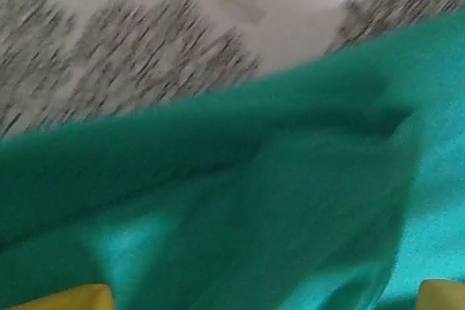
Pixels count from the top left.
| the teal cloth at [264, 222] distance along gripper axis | 0.8 centimetres. |
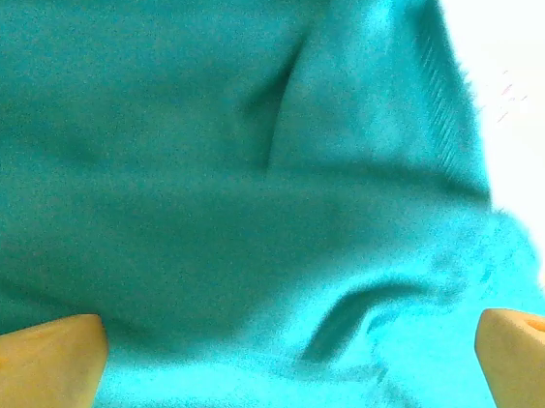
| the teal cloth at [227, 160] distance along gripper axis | 4.7 centimetres. |
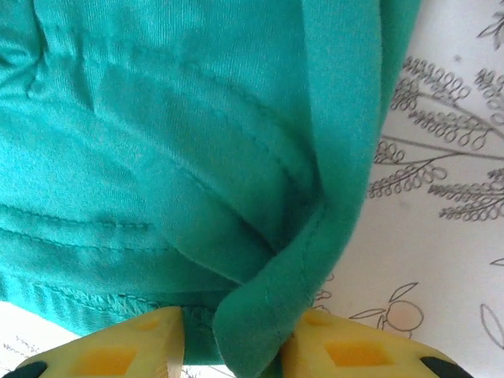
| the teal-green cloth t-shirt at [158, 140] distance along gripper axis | 0.6 centimetres. |
